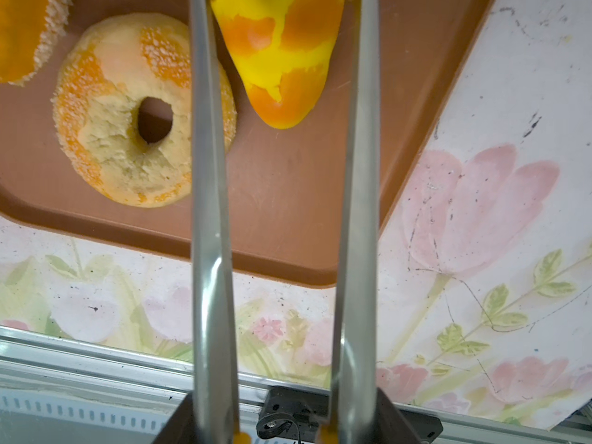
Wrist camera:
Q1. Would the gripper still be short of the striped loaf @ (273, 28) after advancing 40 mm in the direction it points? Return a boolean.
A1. true

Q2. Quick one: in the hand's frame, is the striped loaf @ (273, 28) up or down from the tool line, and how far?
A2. up by 99 mm

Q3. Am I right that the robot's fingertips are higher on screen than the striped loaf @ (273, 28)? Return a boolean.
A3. false

